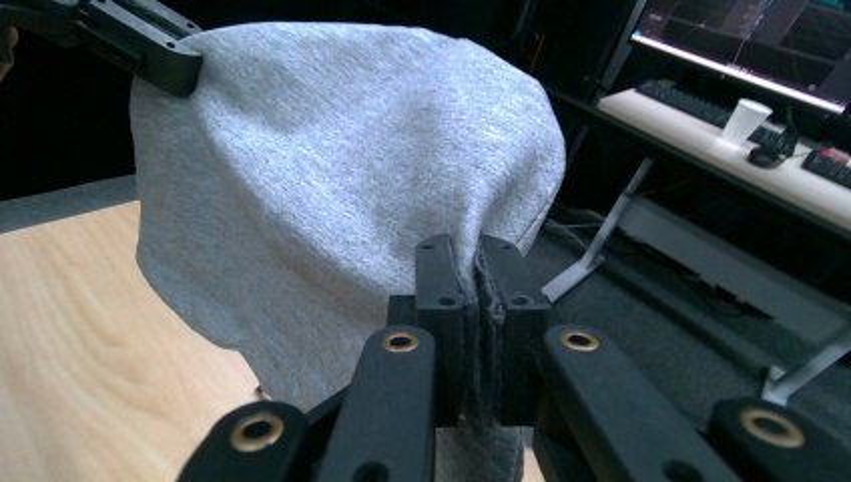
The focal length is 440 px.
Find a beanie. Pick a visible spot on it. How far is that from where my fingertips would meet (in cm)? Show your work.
Where the fingertips would meet: at (459, 266), depth ~ 11.2 cm
Beanie: at (342, 171), depth ~ 16.9 cm
Forward = object depth - fingertip depth = 16.9 - 11.2 = 5.7 cm
Right of the fingertips ~ -4.1 cm
Down from the fingertips ~ -3.3 cm
Distance = sqrt(forward**2 + right**2 + down**2) = sqrt(5.7**2 + (-4.1)**2 + (-3.3)**2) = 7.8 cm
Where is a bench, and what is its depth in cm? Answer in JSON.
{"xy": [91, 332], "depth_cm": 42.3}
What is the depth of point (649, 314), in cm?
164.4
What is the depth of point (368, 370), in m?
0.063
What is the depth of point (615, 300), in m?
1.662
